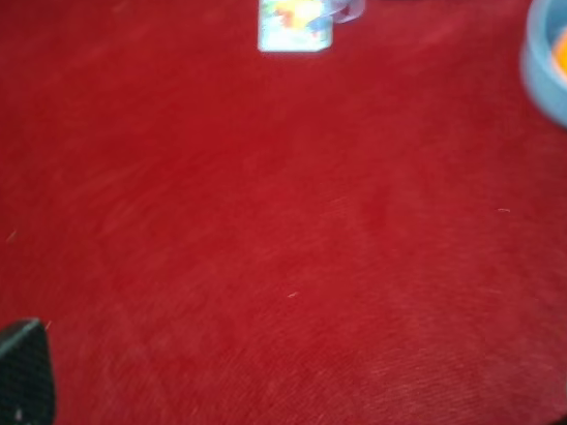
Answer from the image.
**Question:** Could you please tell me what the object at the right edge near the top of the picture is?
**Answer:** It is a round, bowl-like container, partly cut off by the edge of the picture.

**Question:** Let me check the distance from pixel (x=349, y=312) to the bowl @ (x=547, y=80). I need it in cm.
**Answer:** 19.9 cm

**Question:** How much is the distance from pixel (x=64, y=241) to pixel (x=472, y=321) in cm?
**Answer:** 27.4 cm

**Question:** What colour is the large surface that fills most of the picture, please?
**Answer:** The surface is deep red.

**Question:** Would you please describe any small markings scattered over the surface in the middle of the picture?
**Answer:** There are a few tiny pale flecks, like bits of lint or thread, scattered over it.

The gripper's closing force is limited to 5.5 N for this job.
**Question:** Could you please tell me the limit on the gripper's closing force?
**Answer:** 5.5 N

